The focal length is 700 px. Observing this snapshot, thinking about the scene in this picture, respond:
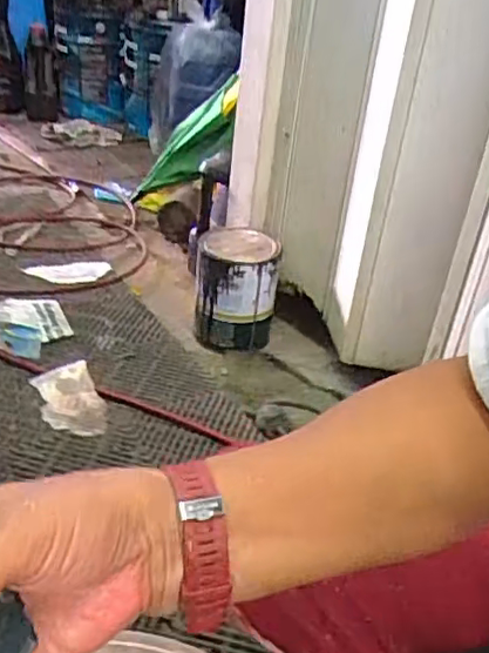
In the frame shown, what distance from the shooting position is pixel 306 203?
1.564m

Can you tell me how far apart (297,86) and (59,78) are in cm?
141.9

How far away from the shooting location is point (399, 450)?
362 millimetres

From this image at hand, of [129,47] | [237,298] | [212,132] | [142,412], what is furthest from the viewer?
[129,47]

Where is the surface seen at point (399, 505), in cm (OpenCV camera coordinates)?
(8.0, 9.3, 35.7)

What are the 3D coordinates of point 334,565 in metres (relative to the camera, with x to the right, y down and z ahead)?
(0.046, 0.122, 0.349)

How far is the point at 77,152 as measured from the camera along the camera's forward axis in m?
2.299

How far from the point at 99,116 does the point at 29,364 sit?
146.8 cm

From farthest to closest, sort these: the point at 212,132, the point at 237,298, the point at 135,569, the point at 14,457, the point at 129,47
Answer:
the point at 129,47
the point at 212,132
the point at 237,298
the point at 14,457
the point at 135,569

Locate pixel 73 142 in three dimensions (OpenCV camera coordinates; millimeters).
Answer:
(-568, -605, 2359)

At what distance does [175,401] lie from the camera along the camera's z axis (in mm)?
1207

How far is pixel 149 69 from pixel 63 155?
1.430 feet

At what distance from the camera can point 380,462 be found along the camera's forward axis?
0.358m

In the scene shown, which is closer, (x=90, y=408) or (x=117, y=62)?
(x=90, y=408)

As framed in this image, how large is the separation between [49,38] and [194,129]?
1005mm

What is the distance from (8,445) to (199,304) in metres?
0.495

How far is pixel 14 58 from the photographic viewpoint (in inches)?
97.58

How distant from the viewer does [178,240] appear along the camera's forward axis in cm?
177.7

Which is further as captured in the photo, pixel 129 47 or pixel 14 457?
pixel 129 47

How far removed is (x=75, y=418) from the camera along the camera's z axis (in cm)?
115.3

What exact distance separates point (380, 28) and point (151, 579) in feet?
3.301

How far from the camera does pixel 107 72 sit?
242.9 cm
